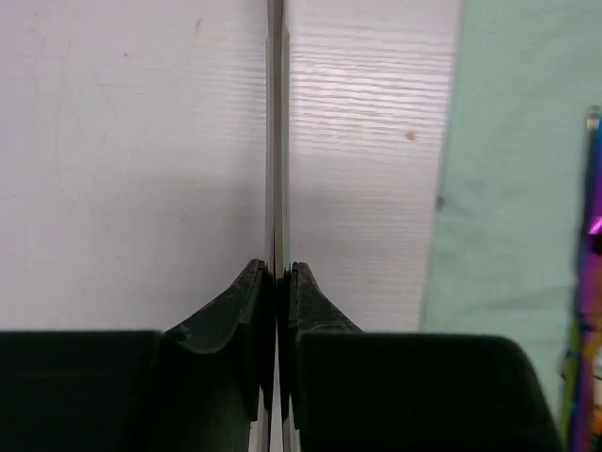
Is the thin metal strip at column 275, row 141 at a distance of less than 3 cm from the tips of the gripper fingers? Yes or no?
no
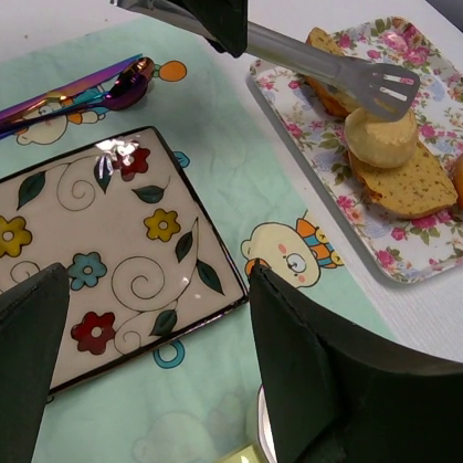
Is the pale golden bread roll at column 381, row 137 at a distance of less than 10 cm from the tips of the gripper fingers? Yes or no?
no
